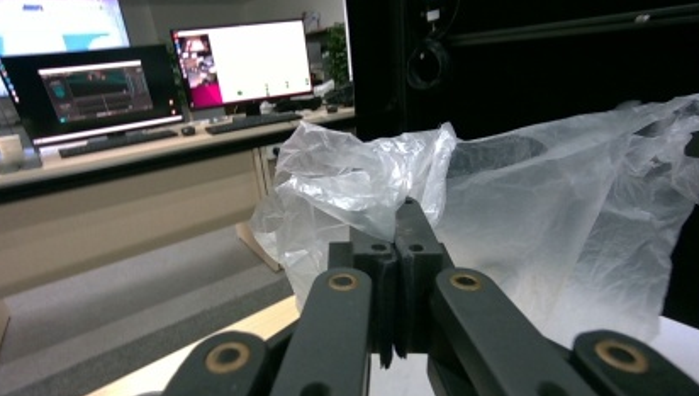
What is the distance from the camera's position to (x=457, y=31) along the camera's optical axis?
3.952ft

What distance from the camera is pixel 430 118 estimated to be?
4.601 ft

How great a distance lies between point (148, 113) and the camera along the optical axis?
5.696ft

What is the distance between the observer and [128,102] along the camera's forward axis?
167.9 centimetres

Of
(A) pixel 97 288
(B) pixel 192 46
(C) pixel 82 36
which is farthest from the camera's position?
(C) pixel 82 36

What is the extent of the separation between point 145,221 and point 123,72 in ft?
2.241

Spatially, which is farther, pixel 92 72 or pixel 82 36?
pixel 82 36

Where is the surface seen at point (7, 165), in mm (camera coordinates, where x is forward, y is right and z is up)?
(1284, -1195, 112)

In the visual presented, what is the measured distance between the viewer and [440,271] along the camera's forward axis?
82 millimetres

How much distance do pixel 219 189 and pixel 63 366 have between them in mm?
923

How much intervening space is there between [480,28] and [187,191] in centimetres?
130.0

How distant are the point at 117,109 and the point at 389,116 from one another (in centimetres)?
122.8

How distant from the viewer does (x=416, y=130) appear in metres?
1.471

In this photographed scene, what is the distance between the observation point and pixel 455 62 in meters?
1.250

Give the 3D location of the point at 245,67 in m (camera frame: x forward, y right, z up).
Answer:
(1.791, -0.508, 0.636)

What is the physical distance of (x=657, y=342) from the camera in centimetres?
43.7

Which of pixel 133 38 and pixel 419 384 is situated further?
pixel 133 38
